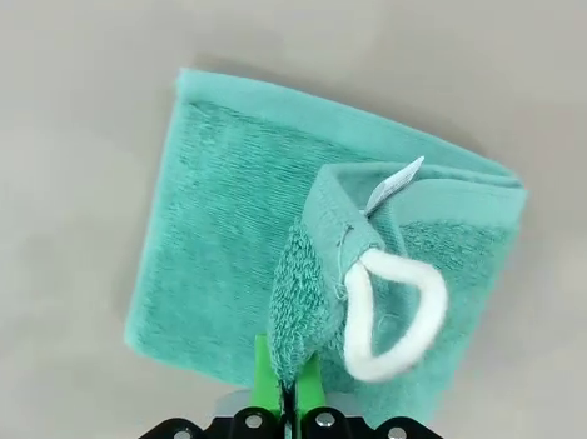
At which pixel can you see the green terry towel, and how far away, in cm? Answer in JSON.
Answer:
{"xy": [212, 216], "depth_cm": 23.6}

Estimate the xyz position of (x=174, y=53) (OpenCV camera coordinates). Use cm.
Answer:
(-6.1, -8.6, 21.9)

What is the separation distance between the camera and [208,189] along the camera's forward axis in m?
0.233

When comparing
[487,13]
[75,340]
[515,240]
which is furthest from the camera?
[75,340]

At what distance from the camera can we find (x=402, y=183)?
0.697 feet

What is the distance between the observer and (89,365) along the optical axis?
27.6 centimetres

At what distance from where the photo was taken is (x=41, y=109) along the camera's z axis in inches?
8.95

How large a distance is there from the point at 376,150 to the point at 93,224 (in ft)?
0.536

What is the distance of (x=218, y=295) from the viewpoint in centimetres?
24.6

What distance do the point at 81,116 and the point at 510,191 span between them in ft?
0.764

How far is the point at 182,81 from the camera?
0.217 metres

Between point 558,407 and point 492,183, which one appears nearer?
point 492,183

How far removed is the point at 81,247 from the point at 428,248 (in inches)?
7.72

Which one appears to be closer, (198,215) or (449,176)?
(449,176)

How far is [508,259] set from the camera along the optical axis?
24.5 cm

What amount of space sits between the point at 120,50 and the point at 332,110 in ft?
0.381

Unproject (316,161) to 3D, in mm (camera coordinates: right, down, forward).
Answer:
(11, -29, 225)

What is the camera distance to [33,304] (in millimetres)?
264
